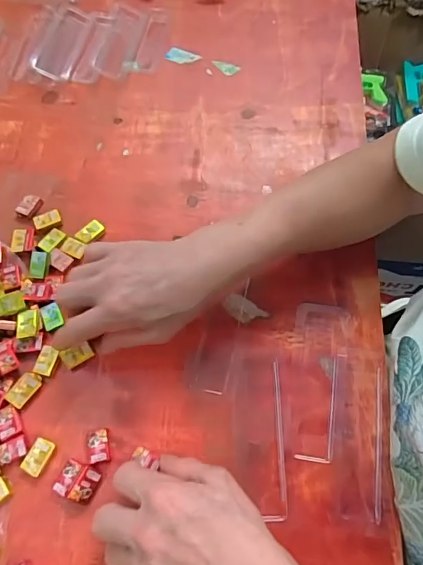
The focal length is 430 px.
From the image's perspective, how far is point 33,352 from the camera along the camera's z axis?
0.39 meters

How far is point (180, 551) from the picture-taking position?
10.22 inches

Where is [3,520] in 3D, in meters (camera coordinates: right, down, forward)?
(-0.155, 0.179, 0.336)

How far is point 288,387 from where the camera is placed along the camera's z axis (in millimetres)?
365

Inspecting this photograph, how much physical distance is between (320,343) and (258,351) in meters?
0.06

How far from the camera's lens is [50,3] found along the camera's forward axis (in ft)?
2.04

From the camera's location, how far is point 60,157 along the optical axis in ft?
1.63

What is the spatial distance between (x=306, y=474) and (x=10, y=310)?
28.7 centimetres

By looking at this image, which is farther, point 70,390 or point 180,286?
point 70,390

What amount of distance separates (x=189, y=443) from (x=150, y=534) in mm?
88

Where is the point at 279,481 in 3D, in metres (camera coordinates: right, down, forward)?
(0.055, 0.155, 0.333)

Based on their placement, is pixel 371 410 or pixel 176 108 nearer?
pixel 371 410

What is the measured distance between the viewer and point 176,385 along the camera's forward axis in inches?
14.69

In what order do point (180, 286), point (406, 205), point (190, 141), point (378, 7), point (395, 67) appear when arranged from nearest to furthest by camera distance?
point (180, 286) < point (406, 205) < point (190, 141) < point (378, 7) < point (395, 67)

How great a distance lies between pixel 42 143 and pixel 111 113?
88 mm

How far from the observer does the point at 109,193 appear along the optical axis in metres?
0.47

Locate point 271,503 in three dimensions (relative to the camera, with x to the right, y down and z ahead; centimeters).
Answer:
(4.7, 16.8, 32.5)

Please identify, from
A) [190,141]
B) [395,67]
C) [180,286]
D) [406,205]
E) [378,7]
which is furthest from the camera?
[395,67]

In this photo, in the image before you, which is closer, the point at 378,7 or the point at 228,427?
the point at 228,427

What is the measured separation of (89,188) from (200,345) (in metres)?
0.22

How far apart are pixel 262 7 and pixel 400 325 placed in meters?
0.50

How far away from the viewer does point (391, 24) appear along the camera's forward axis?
784 millimetres

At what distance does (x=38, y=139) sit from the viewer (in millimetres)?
509
